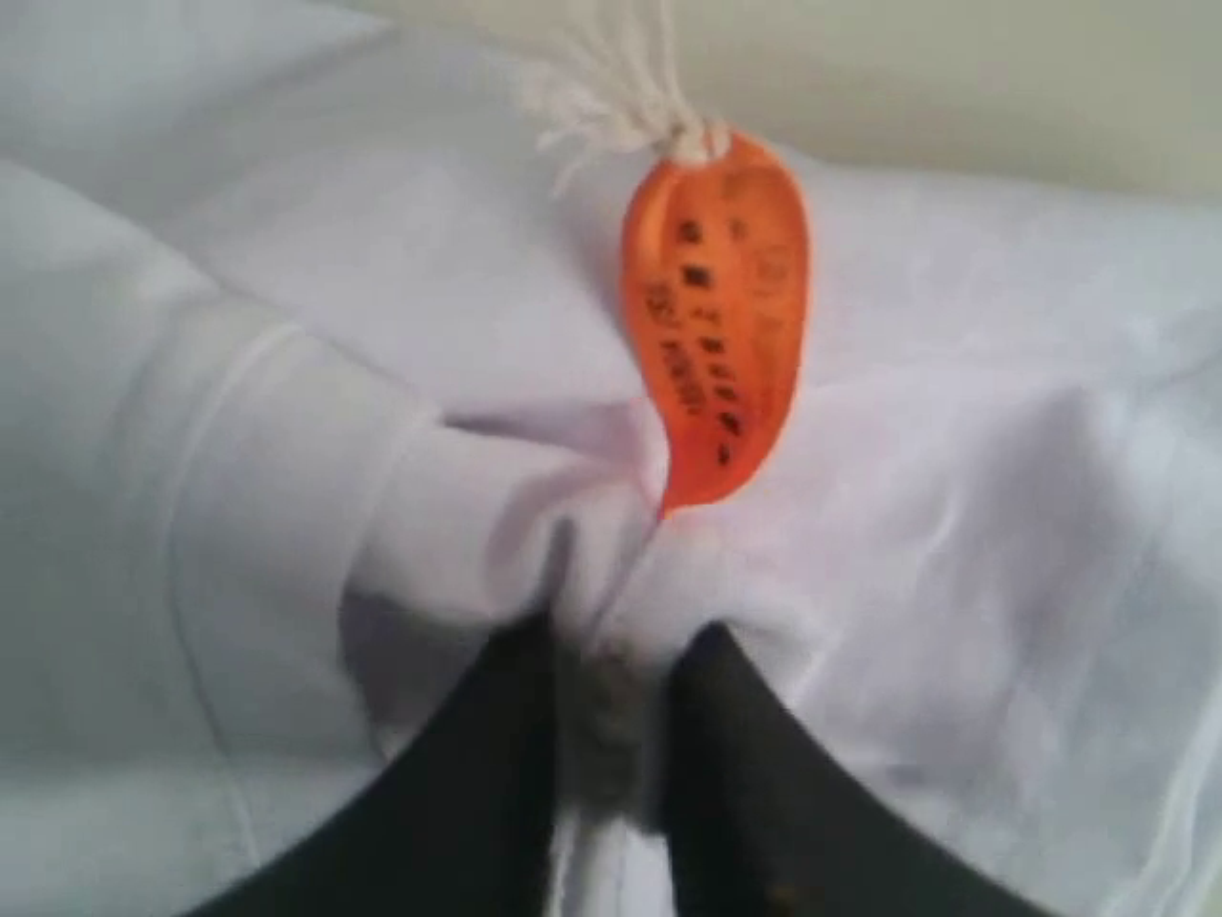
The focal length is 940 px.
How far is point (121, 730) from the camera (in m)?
0.120
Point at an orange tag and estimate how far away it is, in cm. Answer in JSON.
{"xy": [715, 234], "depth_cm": 12.4}
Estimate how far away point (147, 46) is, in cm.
13.0
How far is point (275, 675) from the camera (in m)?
0.114
